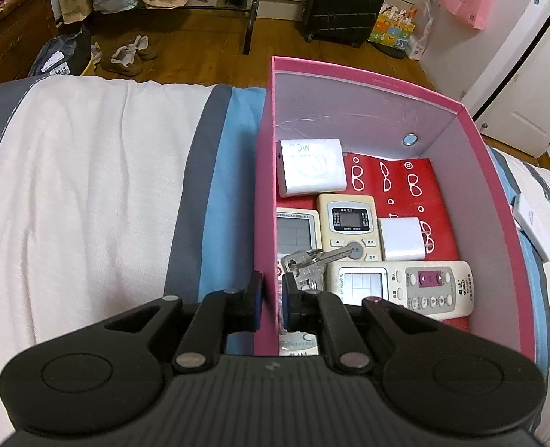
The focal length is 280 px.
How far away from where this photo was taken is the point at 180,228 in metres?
0.24

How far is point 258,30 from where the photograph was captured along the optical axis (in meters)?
1.16

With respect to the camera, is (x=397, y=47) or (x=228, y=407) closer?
(x=228, y=407)

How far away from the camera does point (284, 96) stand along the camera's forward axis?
0.23 m

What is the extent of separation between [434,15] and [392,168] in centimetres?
161.4

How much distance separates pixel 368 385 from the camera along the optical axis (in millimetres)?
52

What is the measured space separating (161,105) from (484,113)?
1.53m

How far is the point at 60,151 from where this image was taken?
243mm

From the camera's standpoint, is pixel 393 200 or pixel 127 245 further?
pixel 393 200

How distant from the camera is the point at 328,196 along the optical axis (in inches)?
9.83

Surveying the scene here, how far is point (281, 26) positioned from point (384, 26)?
1.929 feet

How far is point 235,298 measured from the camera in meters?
0.10

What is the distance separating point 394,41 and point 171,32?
1.25m

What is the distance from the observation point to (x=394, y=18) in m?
1.16

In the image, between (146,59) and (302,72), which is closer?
(302,72)

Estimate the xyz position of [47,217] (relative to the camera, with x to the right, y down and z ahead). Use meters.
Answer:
(-0.227, -0.004, 0.213)

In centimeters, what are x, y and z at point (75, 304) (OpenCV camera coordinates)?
(-17.2, 7.1, 19.0)

